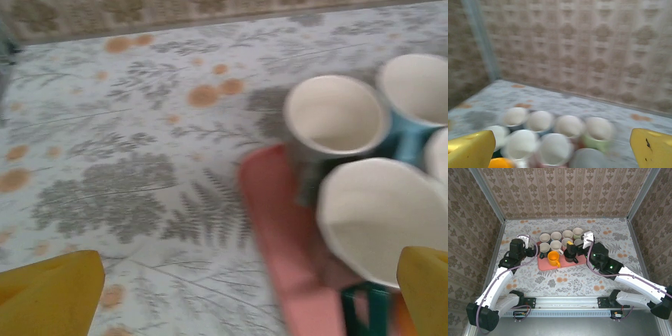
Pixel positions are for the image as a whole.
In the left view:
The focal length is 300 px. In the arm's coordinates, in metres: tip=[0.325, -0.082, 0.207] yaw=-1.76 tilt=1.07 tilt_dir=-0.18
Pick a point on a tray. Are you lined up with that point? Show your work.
Tray: at (280, 222)
Spot straight below the gripper: (253, 324)
Gap right in the picture ≈ 0.028 m
Gap up in the picture ≈ 0.088 m
Picture right, in the arm's axes = (cos(yaw), sin(yaw)) = (cos(-1.76), sin(-1.76)) = (-0.188, -0.982)
Picture up, in the arm's axes = (-sin(yaw), cos(yaw)) = (0.982, -0.188)
Move = gap right × picture right + gap up × picture up = 0.028 × (-0.188, -0.982) + 0.088 × (0.982, -0.188) = (0.081, -0.044) m
New position = tip + move = (0.325, -0.082) + (0.081, -0.044) = (0.406, -0.126) m
Distance to move = √(0.081² + (-0.044)²) = 0.092 m
Lined up (within 0.02 m)? 0.092 ≥ 0.02, so no
